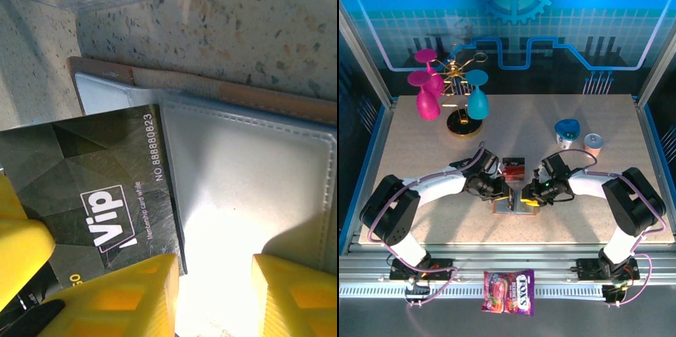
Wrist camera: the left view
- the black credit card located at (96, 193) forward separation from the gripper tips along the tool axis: 1.7 centimeters
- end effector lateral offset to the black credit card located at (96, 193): Left 4.0 centimeters
